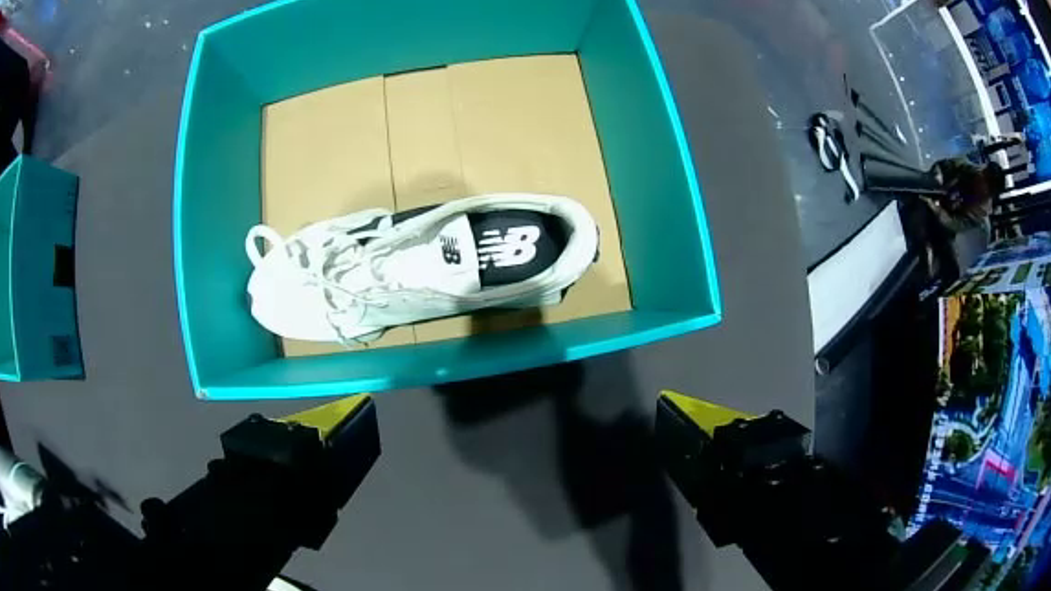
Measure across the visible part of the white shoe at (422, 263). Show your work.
Actual size ≈ 7.6 cm
Opposite edges: (415, 210), (431, 319)
Size in pixels = √((431 − 415)² + (319 − 210)²) = 110 px
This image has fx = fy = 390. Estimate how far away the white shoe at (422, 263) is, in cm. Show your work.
Depth = focal length × actual size ÷ size in pixels = 390 × 7.6 ÷ 110 = 26.9 cm
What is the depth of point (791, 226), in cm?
41.6
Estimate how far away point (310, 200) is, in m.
0.34
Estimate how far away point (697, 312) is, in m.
0.25
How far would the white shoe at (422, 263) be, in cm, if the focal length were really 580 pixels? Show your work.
Depth = focal length × actual size ÷ size in pixels = 580 × 7.6 ÷ 110 = 40.1 cm
